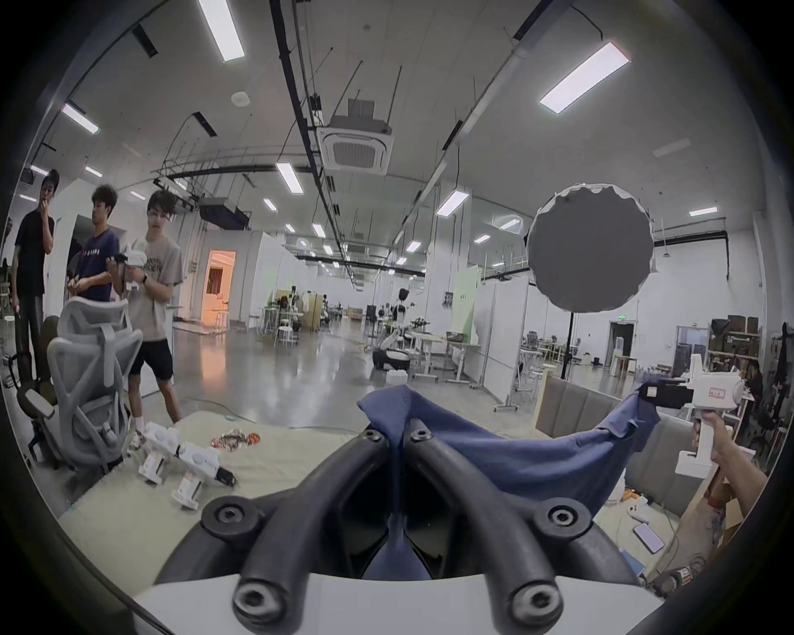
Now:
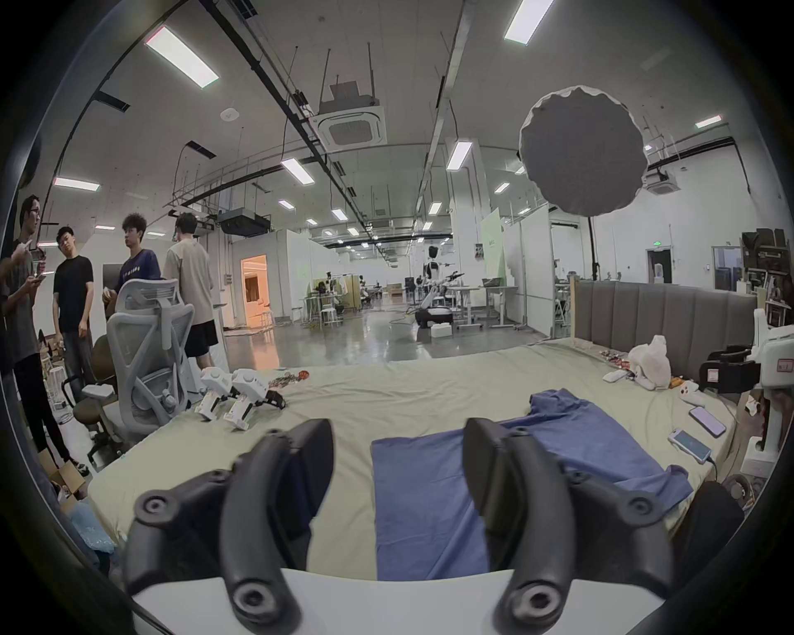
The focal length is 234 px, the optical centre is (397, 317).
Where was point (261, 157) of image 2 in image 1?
[258, 151]
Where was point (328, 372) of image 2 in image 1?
[281, 438]
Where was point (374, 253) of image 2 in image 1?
[342, 273]
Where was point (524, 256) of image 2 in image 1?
[493, 317]
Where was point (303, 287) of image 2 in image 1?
[265, 294]
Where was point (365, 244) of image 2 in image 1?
[336, 264]
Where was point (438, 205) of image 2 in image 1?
[417, 244]
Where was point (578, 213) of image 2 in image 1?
[565, 308]
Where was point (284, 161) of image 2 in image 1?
[279, 164]
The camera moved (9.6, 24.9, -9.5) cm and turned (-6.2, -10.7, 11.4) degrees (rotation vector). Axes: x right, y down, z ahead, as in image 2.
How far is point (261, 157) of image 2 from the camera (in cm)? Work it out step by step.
In image 1: (258, 151)
Lens distortion: too large to triangulate
Depth by eye ≈ 474.6 cm
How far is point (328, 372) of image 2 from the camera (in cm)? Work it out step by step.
In image 1: (281, 438)
Lens distortion: too large to triangulate
Depth by eye ≈ 110.8 cm
